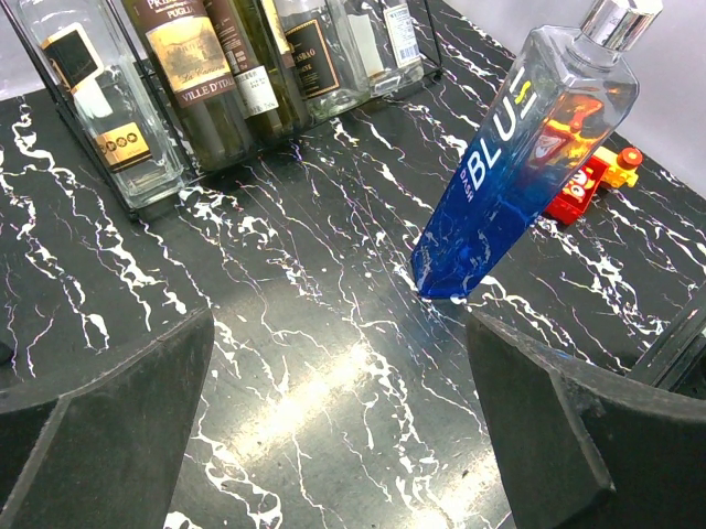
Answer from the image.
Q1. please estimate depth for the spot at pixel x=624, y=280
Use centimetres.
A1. 53.1 centimetres.

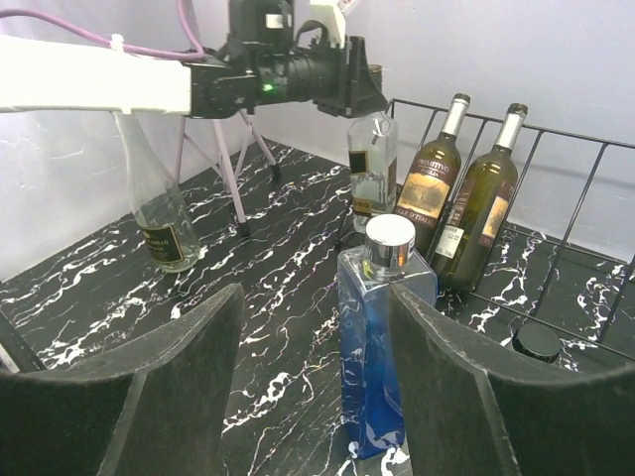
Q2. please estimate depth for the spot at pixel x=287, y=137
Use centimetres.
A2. 103.4 centimetres.

